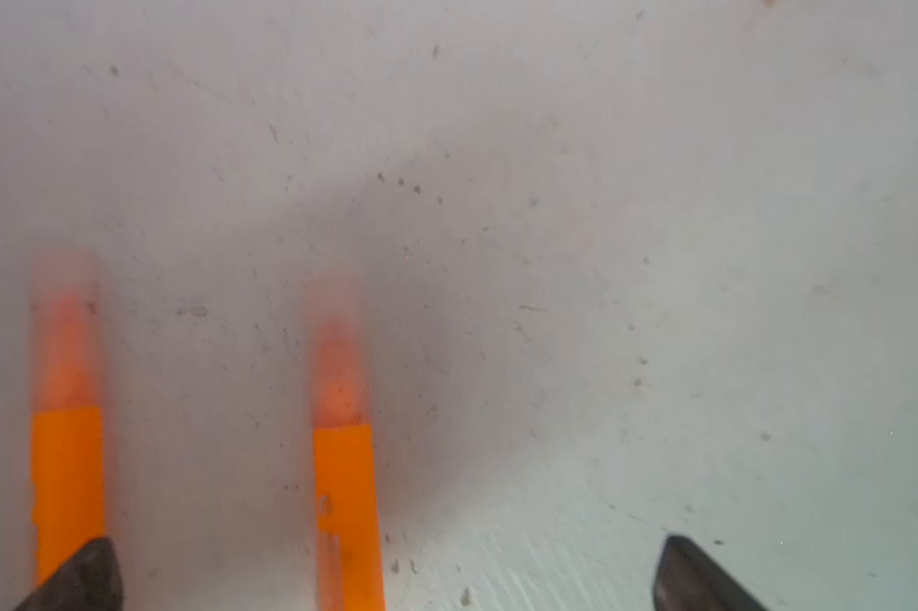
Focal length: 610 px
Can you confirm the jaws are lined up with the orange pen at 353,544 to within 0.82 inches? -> No.
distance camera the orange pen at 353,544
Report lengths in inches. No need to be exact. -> 6 inches.
